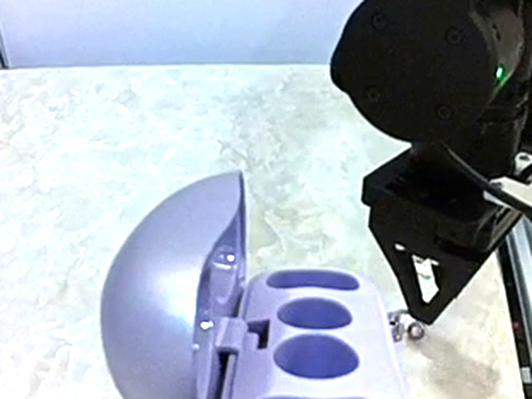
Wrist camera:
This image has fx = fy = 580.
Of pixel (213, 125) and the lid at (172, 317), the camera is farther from pixel (213, 125).
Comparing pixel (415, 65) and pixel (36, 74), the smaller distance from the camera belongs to pixel (415, 65).
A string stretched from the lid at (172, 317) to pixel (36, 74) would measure 81.1 cm.
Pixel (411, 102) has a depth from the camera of 19.5 cm.
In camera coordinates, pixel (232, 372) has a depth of 8.5 cm.
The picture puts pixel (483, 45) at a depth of 17.1 cm.
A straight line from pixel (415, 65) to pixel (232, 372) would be 13.7 cm long.
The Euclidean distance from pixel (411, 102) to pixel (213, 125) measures 45.2 cm.
